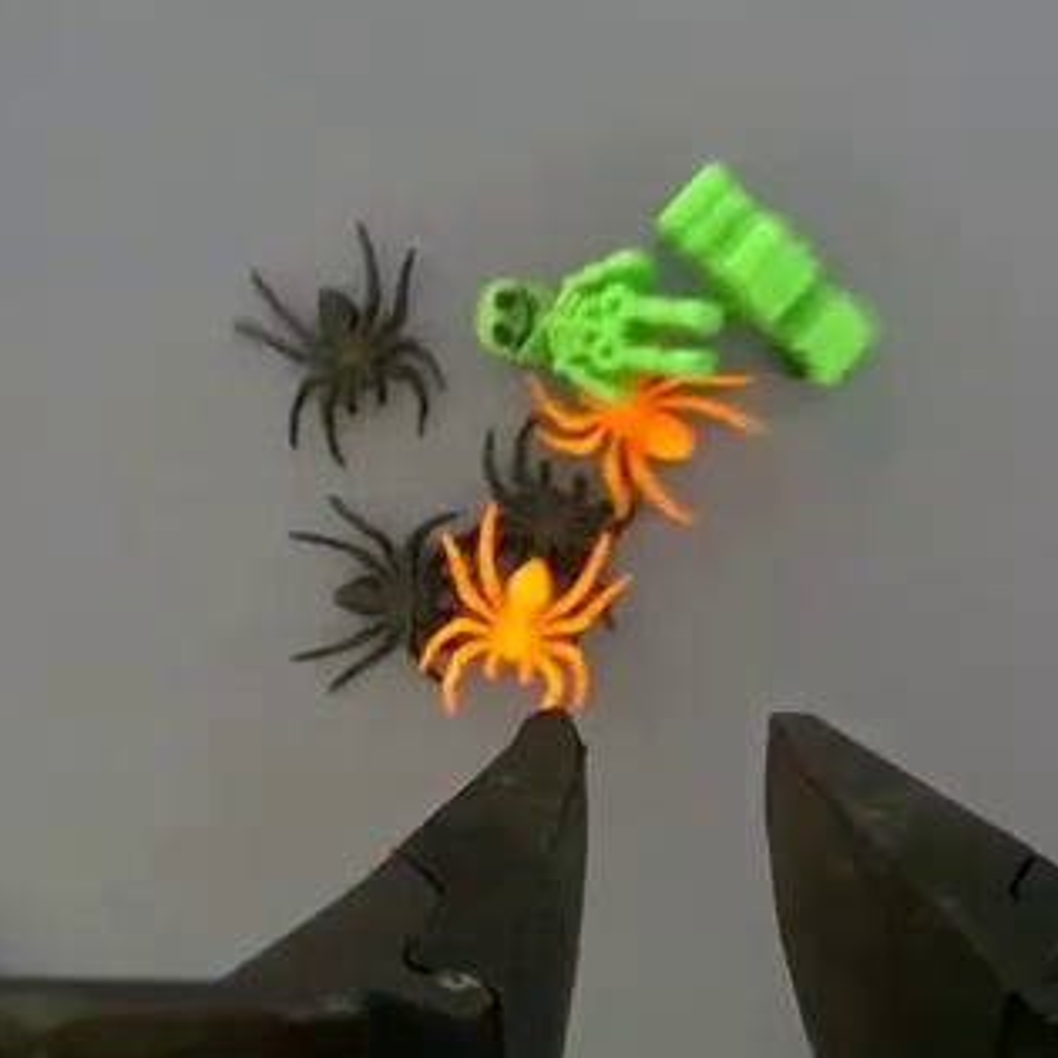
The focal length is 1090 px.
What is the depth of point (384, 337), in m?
0.167
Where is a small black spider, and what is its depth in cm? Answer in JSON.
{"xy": [354, 350], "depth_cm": 16.6}
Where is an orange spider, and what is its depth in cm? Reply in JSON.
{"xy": [518, 626], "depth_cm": 16.5}
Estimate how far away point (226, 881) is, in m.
0.178
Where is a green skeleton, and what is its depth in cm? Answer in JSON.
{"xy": [592, 330], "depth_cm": 15.4}
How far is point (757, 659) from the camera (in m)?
0.165
